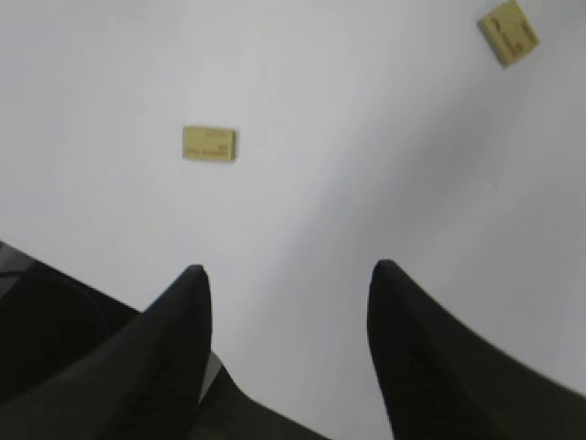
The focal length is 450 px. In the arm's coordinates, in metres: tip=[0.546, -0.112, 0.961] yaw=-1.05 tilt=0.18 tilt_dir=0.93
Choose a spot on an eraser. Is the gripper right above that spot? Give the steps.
Eraser: at (507, 29)
Spot straight below the gripper: (305, 169)
Offset right in the image ~ 0.120 m
Offset up in the image ~ 0.086 m
Image right, in the arm's axes = (cos(yaw), sin(yaw)) = (cos(-1.05), sin(-1.05)) = (0.498, -0.867)
Image up, in the arm's axes = (-sin(yaw), cos(yaw)) = (0.867, 0.498)
Move = offset right * image right + offset up * image up = 0.120 * (0.498, -0.867) + 0.086 * (0.867, 0.498) = (0.134, -0.061) m
New position = tip + move = (0.546, -0.112) + (0.134, -0.061) = (0.680, -0.173) m
Distance to move = sqrt(0.134**2 + (-0.061)**2) = 0.147 m
Lined up (within 0.02 m)? 0.147 >= 0.02, so no
